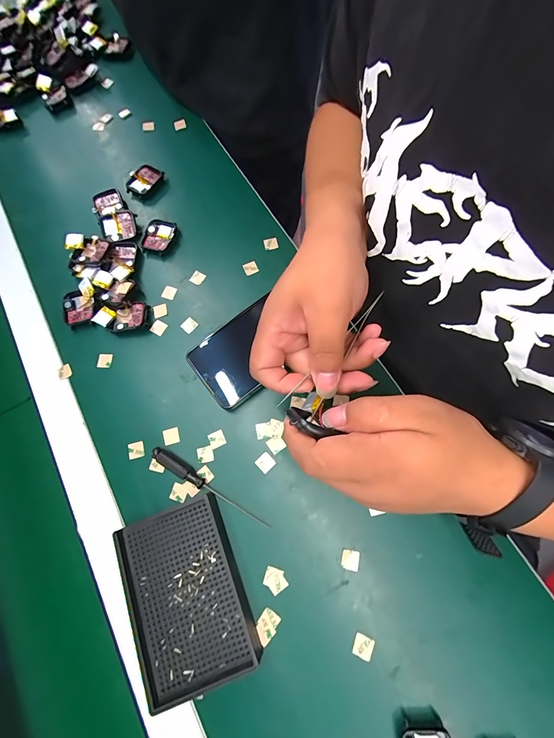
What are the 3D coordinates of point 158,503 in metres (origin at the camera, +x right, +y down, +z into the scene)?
(-0.114, 0.130, 0.309)

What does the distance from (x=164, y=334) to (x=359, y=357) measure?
0.744 feet

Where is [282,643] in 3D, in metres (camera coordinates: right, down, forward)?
(0.005, 0.232, 0.270)

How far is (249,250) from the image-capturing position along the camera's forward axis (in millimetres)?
386

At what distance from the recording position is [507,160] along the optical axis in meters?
0.162

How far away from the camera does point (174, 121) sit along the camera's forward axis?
450mm

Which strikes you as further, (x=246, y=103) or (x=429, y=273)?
(x=246, y=103)

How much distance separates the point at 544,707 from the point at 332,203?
0.423 m

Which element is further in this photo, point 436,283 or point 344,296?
point 436,283

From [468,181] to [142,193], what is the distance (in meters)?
0.388

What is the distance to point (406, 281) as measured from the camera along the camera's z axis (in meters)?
0.258

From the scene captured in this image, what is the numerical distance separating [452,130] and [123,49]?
609mm

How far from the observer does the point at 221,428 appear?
1.070ft

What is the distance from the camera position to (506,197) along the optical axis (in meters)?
0.170

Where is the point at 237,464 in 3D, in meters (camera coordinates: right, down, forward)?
(-0.039, 0.094, 0.314)

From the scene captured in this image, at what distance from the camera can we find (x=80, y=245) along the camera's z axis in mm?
377

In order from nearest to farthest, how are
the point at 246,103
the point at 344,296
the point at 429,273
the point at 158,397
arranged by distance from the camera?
the point at 344,296
the point at 429,273
the point at 158,397
the point at 246,103

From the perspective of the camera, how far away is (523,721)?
0.243 meters

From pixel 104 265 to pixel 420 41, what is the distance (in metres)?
0.349

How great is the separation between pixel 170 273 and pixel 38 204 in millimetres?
250

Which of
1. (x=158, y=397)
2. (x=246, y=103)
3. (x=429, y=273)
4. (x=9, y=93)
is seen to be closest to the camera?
(x=429, y=273)

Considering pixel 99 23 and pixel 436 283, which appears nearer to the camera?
pixel 436 283

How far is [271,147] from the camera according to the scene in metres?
0.482
